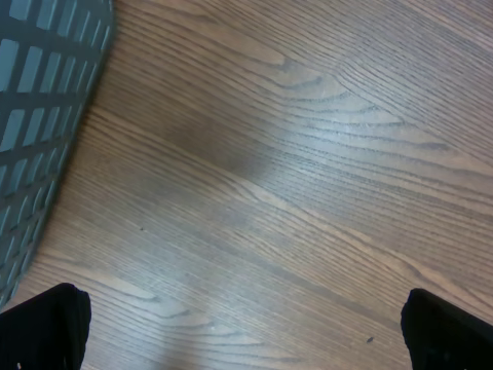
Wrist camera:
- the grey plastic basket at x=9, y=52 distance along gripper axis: 10.1 centimetres.
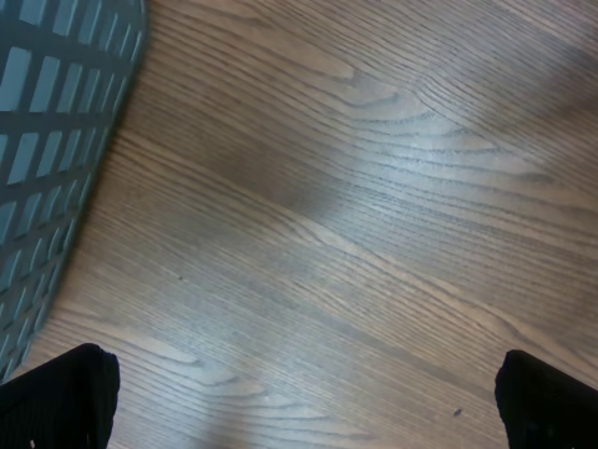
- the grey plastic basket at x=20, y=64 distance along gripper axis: 10.1 centimetres.
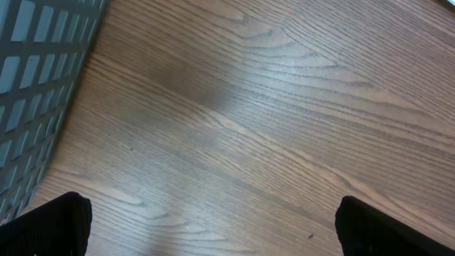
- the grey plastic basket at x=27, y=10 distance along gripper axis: 10.1 centimetres.
